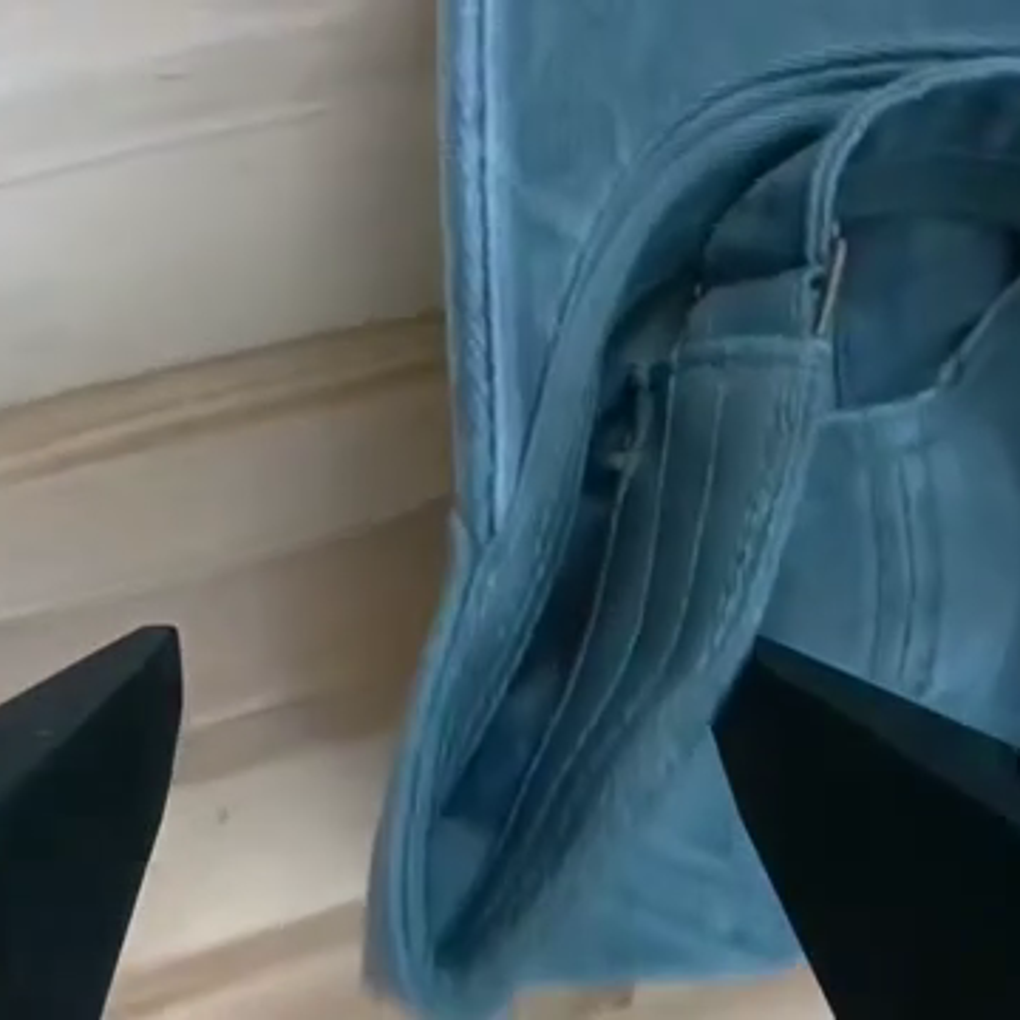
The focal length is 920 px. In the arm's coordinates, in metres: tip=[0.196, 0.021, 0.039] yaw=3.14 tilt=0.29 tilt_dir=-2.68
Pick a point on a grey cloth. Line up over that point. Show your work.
Grey cloth: pixel (865, 284)
Where the gripper would land: (462, 679)
Error right in the image ≈ 0.075 m
Error up in the image ≈ 0.047 m
Image right, in the arm's axes = (cos(yaw), sin(yaw)) = (cos(3.14), sin(3.14)) = (-1.000, 0.002)
Image up, in the arm's axes = (-sin(yaw), cos(yaw)) = (-0.002, -1.000)
Move = error right × image right + error up × image up = 0.075 × (-1.000, 0.002) + 0.047 × (-0.002, -1.000) = (-0.075, -0.047) m
Target = tip + move = (0.196, 0.021) + (-0.075, -0.047) = (0.121, -0.026) m
Distance to move = √((-0.075)² + (-0.047)²) = 0.089 m
Lined up to begin with (within 0.02 m)? 0.089 ≥ 0.02, so no
